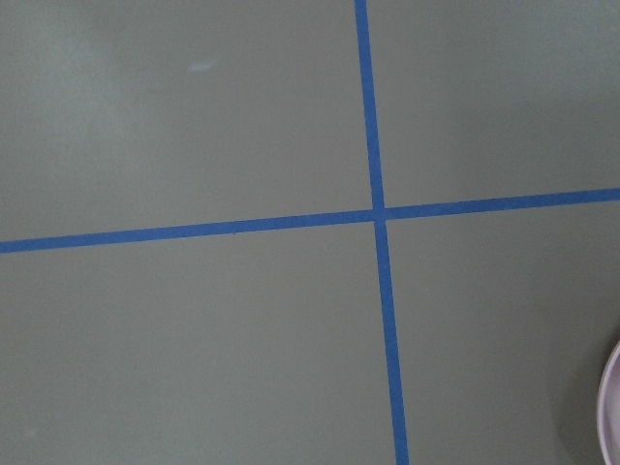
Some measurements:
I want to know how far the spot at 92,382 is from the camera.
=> around 0.377 m
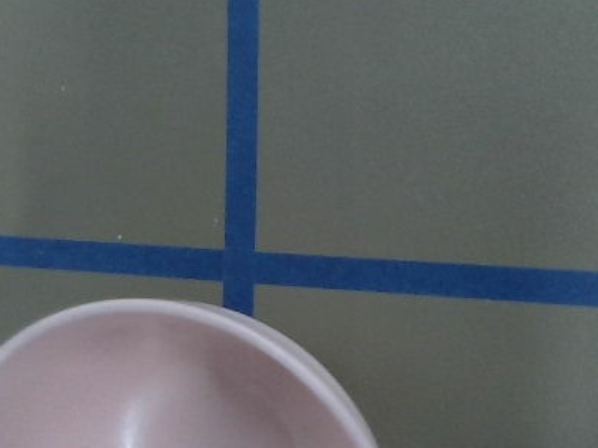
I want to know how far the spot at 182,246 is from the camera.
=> around 0.217 m
